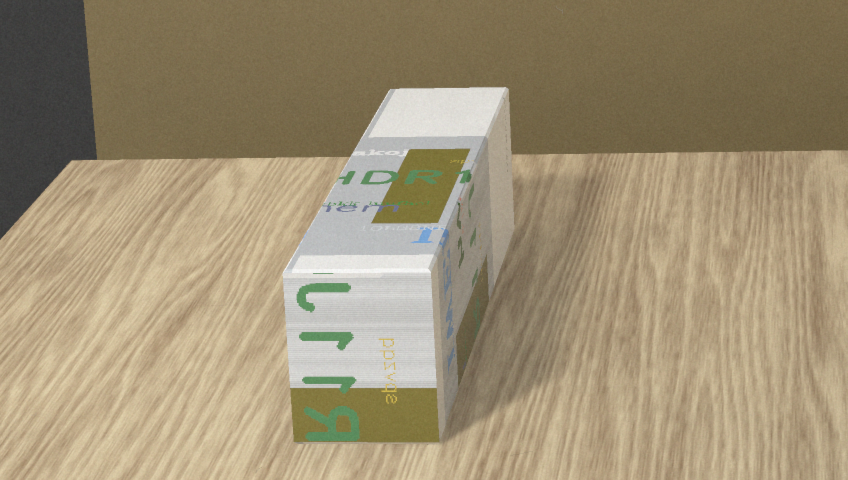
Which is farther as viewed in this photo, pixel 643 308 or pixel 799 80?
pixel 799 80

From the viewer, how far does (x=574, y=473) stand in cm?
69.9

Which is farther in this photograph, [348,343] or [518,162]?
[518,162]

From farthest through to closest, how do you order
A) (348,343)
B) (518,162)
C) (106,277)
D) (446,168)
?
1. (518,162)
2. (106,277)
3. (446,168)
4. (348,343)

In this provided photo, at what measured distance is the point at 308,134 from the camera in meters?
1.07

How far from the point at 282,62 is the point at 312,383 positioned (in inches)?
14.22

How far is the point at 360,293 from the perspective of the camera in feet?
2.33

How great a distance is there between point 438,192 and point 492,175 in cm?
6.7

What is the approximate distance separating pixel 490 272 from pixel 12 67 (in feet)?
12.29

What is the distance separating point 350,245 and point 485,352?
7.4 cm

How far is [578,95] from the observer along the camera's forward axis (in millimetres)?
1056

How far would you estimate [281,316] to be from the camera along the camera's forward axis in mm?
826

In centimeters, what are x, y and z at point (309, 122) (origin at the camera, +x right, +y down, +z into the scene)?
(-4.3, -4.4, 107.2)

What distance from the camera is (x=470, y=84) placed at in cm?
105.9

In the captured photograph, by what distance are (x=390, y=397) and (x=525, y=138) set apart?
0.36 meters

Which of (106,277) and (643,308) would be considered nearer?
(643,308)

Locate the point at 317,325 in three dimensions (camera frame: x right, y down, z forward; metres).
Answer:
(-0.027, 0.022, 0.716)

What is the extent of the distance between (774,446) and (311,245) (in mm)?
129

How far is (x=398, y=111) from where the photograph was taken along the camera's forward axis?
0.86 m

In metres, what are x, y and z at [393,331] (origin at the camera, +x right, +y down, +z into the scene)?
(-0.008, 0.023, 0.714)

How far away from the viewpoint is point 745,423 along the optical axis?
2.381ft

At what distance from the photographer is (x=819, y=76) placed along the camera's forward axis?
1.04 meters

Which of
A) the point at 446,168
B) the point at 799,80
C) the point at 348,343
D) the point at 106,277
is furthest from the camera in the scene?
the point at 799,80
